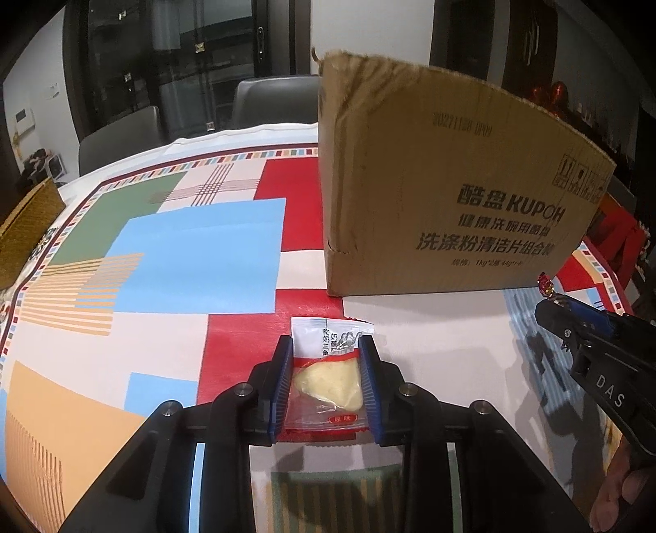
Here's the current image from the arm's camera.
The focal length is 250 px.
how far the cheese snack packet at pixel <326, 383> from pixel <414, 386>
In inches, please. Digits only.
1.7
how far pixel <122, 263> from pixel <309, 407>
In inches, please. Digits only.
9.6
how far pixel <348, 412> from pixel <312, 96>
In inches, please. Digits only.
33.2
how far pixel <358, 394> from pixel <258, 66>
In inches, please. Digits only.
56.6
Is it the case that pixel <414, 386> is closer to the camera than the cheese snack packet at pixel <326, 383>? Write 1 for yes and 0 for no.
1
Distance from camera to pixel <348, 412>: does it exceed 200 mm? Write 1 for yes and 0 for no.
0
